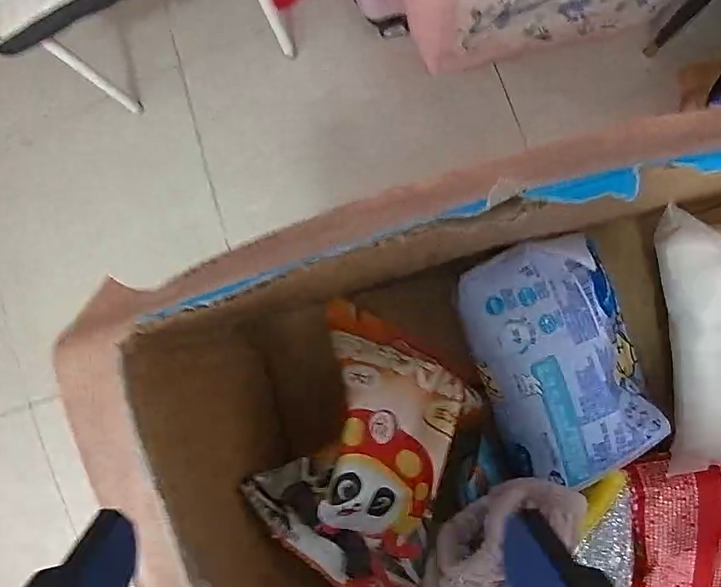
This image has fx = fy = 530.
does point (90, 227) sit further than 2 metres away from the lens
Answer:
no
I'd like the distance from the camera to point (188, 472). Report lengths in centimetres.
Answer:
roughly 14 centimetres
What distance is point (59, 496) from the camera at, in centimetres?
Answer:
roughly 101 centimetres
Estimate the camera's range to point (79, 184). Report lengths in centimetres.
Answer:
roughly 99 centimetres
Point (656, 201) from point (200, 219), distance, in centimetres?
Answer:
roughly 90 centimetres
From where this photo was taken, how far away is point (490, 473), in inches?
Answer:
roughly 8 inches
